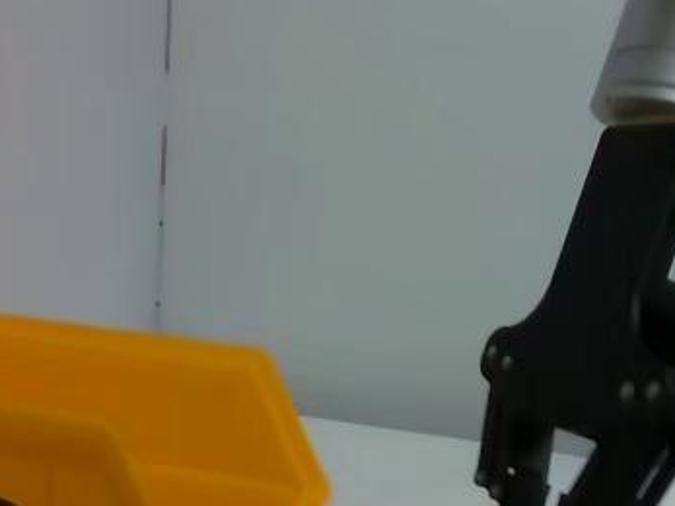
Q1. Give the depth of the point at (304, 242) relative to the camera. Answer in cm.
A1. 90.3 cm

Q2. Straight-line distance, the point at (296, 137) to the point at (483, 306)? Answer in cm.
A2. 18.9 cm

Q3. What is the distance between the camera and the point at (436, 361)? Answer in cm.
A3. 88.7 cm

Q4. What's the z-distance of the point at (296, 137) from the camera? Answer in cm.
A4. 89.5 cm

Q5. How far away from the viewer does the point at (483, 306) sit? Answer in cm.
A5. 87.5 cm

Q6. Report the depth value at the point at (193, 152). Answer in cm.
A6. 91.5 cm

